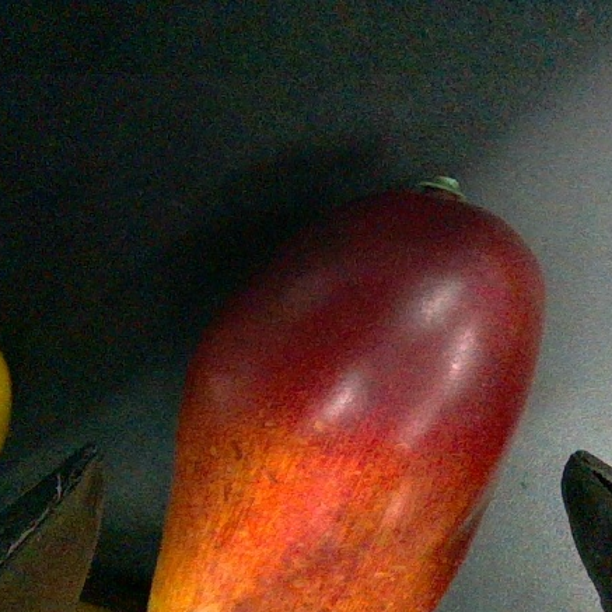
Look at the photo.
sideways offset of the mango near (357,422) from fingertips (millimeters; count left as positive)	-3
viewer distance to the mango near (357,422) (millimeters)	88
